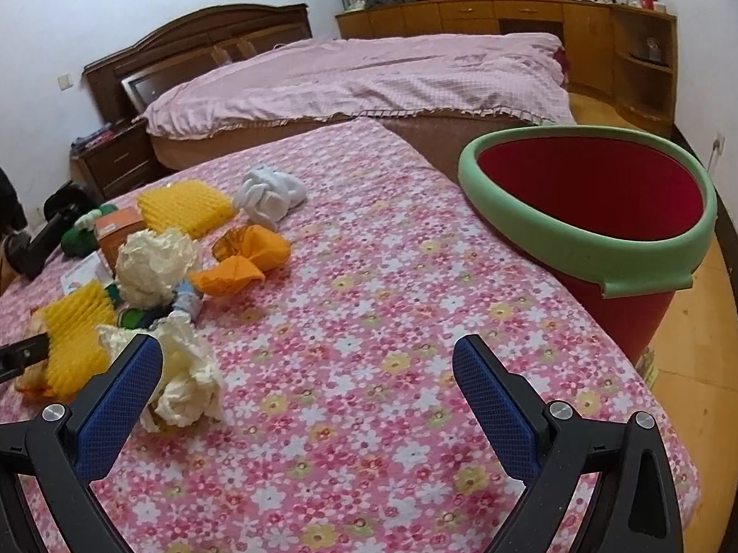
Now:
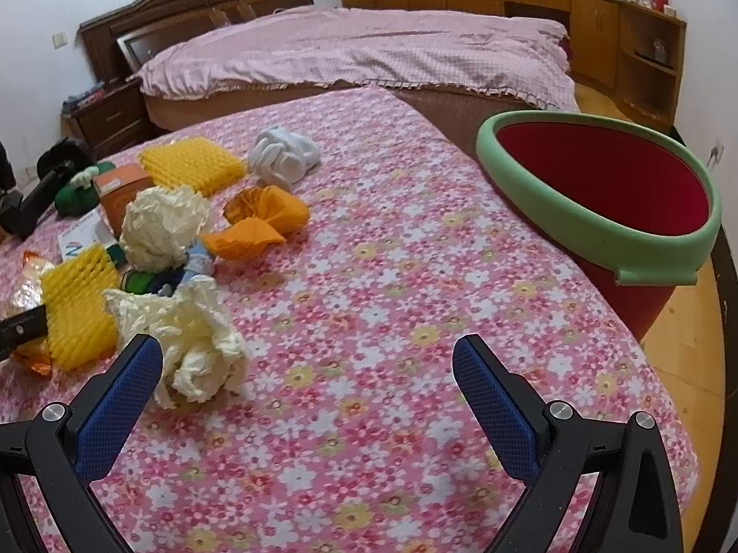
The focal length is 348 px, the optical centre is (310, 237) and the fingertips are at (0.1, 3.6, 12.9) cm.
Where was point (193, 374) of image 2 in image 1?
[173, 401]
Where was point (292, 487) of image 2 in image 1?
[263, 506]
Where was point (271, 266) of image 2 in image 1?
[255, 302]
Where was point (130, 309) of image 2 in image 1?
[119, 342]
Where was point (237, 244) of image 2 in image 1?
[219, 281]
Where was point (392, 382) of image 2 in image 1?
[361, 409]
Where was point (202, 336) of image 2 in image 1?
[183, 366]
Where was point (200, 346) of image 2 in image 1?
[181, 375]
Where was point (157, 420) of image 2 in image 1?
[145, 443]
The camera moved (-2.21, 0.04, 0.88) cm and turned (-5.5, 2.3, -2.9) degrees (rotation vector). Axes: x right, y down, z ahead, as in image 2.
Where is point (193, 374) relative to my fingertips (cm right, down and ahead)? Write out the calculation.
Match in image 1: (173, 401)
Lens distortion: too large to triangulate
Depth ≈ 13.1 cm
Right of the camera ≈ -4.9 cm
Down from the camera ≈ 5.7 cm
From the fingertips = (right, down, depth) - fingertips = (-4.9, 5.7, 13.1) - (0.1, 3.6, 12.9) = (-5.0, 2.1, 0.2) cm
Is that point where the fingertips would close? no
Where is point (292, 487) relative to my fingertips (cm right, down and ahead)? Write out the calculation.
Match in image 1: (263, 506)
Lens distortion: too large to triangulate
Depth ≈ 10.9 cm
Right of the camera ≈ -0.7 cm
Down from the camera ≈ 9.7 cm
From the fingertips = (right, down, depth) - fingertips = (-0.7, 9.7, 10.9) - (0.1, 3.6, 12.9) = (-0.8, 6.1, -2.0) cm
Is that point where the fingertips would close? no
